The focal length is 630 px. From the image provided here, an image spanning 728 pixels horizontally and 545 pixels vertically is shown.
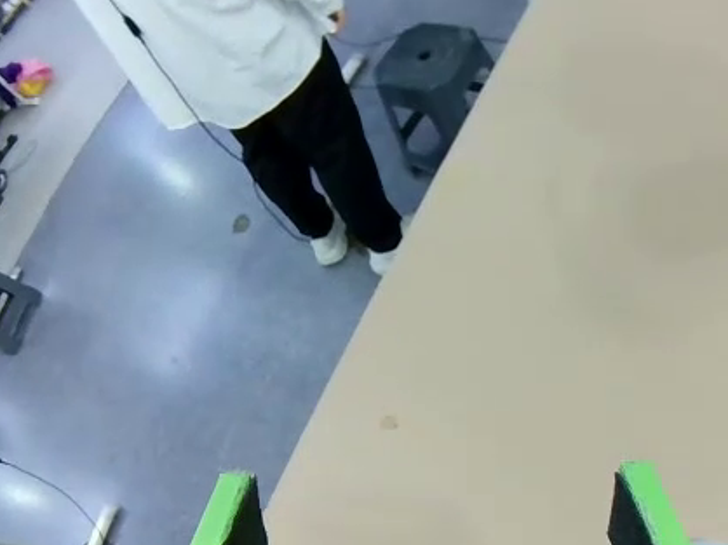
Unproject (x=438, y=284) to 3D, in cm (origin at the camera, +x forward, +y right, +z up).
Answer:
(77.5, 9.1, -1.5)

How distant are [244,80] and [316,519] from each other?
2.893ft

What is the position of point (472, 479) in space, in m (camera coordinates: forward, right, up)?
(0.636, 0.113, -0.219)

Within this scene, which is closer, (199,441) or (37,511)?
(199,441)

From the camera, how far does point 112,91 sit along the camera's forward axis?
3.50m

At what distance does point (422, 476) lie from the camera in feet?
2.17

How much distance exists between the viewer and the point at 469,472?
64.2 centimetres

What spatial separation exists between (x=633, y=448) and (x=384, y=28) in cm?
238.2

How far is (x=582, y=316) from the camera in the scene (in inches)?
26.43

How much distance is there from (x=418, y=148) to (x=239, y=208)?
757 mm

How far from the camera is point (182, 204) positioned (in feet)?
8.55

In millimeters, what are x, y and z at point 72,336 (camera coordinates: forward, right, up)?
(2544, -1274, -261)

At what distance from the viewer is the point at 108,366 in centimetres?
234.5

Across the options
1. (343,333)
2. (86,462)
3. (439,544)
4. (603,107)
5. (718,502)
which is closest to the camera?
(718,502)

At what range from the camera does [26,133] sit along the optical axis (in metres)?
3.88

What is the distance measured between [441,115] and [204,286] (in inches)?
43.25

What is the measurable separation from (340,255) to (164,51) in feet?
3.29

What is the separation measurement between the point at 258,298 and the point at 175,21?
1189mm

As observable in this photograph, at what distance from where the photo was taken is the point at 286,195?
174.3 cm

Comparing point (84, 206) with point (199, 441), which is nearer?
point (199, 441)

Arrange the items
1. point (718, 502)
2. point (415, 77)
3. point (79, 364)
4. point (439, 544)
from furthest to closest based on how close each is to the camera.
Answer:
1. point (79, 364)
2. point (415, 77)
3. point (439, 544)
4. point (718, 502)

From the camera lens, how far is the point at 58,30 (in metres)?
4.67

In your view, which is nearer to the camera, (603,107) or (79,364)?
(603,107)
